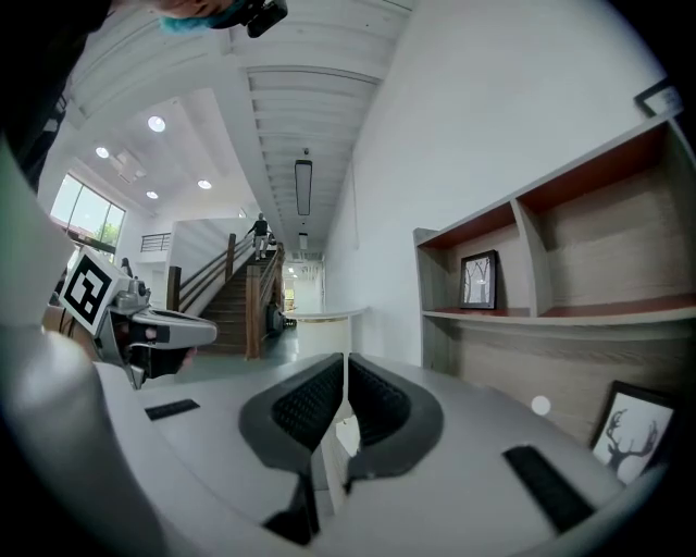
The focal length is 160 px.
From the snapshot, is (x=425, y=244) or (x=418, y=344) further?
(x=418, y=344)

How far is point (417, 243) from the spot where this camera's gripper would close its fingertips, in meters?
0.468

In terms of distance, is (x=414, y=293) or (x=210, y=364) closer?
(x=414, y=293)

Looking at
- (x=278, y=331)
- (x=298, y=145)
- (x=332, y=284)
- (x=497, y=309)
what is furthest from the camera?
(x=278, y=331)

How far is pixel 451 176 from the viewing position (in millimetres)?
464

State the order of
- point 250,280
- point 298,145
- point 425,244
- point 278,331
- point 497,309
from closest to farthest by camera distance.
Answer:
point 497,309 → point 425,244 → point 298,145 → point 250,280 → point 278,331

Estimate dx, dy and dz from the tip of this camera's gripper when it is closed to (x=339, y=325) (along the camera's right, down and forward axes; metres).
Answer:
(-0.033, 0.201, 0.687)

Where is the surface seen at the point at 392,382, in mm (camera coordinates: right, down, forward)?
(20, 49, 66)

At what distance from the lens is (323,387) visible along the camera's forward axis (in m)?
0.080

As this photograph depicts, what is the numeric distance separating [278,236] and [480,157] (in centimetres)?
430.1

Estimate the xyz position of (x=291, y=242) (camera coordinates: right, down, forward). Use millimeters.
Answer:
(-1580, -933, 4445)

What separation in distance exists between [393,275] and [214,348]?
271.1 centimetres

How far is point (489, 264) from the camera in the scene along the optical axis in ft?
1.132

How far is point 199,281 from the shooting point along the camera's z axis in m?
2.595

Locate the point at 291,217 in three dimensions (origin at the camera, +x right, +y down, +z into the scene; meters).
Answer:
(-1.215, -1.262, 3.348)

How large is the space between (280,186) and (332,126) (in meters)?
1.336

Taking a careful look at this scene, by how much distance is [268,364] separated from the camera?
1916 mm

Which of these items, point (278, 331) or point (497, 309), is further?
point (278, 331)

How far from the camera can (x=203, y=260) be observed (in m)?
2.808

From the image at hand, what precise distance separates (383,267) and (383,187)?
532 mm

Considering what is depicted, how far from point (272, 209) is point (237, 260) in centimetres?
253.2

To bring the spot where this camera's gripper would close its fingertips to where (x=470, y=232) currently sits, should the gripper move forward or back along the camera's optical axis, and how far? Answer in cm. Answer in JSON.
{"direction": "forward", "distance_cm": 25.3}

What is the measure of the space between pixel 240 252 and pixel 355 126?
4.605 meters

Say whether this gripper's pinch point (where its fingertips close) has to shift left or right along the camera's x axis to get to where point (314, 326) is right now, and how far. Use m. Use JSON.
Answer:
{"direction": "left", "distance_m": 0.153}

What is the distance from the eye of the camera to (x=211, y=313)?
8.424 ft

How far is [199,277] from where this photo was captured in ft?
8.640

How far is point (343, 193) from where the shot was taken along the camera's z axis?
7.403 ft
